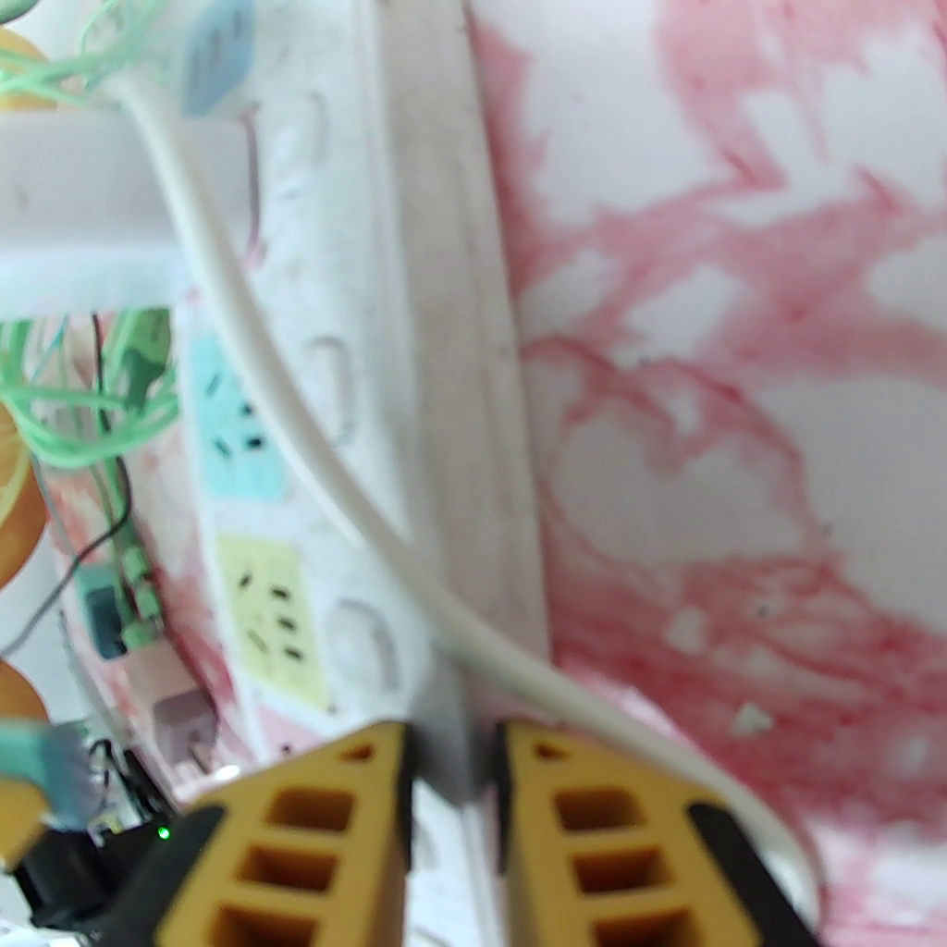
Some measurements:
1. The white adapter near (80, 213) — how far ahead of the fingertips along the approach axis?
0.027 m.
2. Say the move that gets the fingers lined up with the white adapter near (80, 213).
Left 0.061 m, up 0.082 m.
